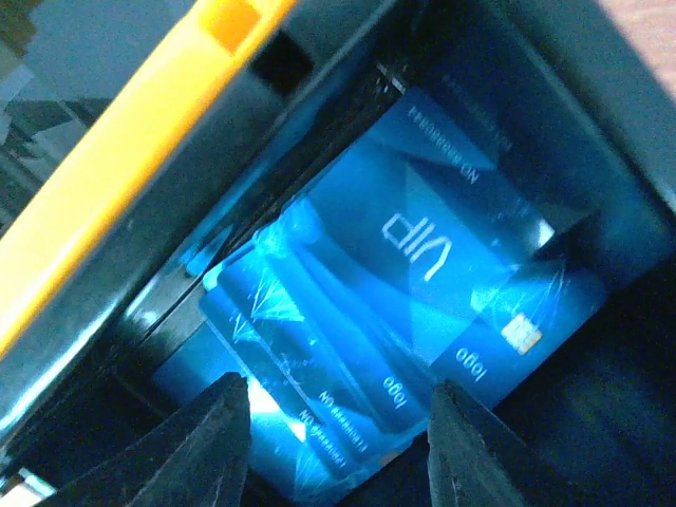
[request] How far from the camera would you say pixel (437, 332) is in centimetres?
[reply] 13.3 centimeters
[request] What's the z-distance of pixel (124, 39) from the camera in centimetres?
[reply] 12.6 centimeters
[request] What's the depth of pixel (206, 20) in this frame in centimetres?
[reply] 5.9 centimeters
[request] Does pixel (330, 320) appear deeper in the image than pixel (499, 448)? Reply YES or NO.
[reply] YES
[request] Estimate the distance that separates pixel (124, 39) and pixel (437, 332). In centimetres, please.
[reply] 13.4 centimeters
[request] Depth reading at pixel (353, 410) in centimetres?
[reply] 15.0 centimeters
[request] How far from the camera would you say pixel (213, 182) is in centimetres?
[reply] 7.1 centimeters
